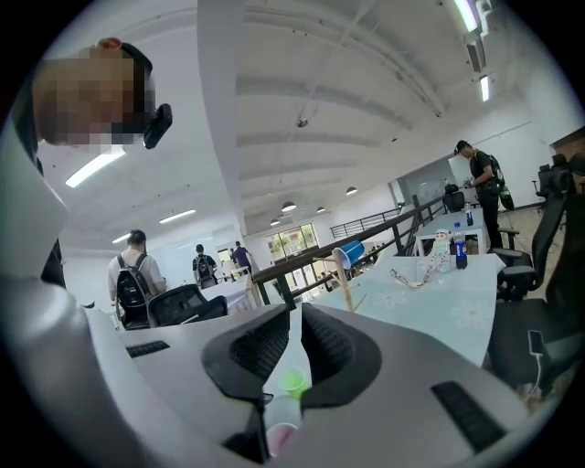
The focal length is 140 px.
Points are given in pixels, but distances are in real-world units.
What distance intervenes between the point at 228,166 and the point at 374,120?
412.3cm

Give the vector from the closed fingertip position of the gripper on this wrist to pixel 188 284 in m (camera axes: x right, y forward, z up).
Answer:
(-0.563, 0.487, -0.206)

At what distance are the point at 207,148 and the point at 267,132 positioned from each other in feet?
4.511

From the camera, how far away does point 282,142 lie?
317.3cm

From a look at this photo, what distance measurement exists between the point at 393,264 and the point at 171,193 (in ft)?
16.833

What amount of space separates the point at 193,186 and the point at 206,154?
1.289 metres

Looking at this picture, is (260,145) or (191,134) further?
(260,145)

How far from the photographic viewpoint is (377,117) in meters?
2.787

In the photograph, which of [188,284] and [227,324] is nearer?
[227,324]

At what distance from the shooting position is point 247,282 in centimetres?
177.3

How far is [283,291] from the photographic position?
92.3cm

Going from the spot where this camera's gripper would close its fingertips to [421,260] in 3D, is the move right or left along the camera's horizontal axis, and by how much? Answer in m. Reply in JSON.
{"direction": "right", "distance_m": 0.864}

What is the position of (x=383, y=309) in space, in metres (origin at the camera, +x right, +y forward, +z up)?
(0.377, 0.501, -0.322)

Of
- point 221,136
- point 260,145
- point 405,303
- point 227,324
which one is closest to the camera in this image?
point 227,324

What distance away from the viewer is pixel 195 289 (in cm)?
62.4

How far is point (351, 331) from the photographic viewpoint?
64mm

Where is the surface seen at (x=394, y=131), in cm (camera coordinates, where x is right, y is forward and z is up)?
(331.8, 343.1, 356.9)

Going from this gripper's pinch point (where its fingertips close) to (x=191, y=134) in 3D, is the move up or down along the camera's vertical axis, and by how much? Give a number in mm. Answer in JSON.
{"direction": "up", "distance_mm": 1975}

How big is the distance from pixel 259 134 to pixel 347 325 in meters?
3.614

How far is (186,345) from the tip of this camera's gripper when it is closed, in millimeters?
78

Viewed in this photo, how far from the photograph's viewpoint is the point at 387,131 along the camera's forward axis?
11.269 feet

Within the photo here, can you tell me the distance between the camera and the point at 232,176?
178.6 cm

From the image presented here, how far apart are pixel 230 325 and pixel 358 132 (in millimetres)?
5084

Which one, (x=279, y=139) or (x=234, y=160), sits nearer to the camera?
(x=234, y=160)

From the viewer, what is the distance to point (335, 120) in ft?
9.135

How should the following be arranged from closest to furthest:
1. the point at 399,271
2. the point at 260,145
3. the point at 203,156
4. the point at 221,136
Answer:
1. the point at 399,271
2. the point at 221,136
3. the point at 203,156
4. the point at 260,145

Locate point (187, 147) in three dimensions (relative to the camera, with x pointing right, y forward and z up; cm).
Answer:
(-225.7, 211.2, 182.2)
